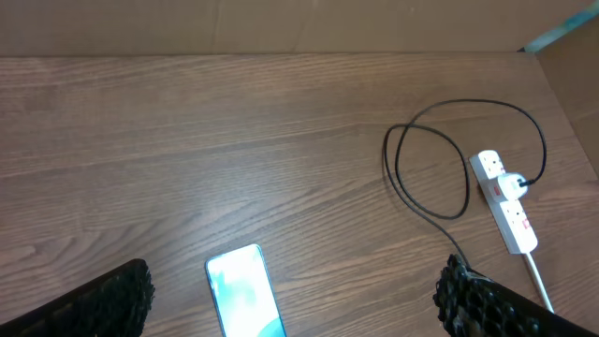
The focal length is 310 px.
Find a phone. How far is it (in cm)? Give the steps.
Position in the image: (236, 270)
Opposite edges: (215, 305), (271, 289)
Size in the image = √((271 − 215)² + (305 − 289)²) = 58 px
Physical size ≈ 7.5 cm
Depth = focal length × physical size / size in the image = 310 × 7.5 / 58 = 40.1 cm
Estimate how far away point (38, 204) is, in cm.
36.5
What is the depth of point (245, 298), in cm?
40.3
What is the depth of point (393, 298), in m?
0.48
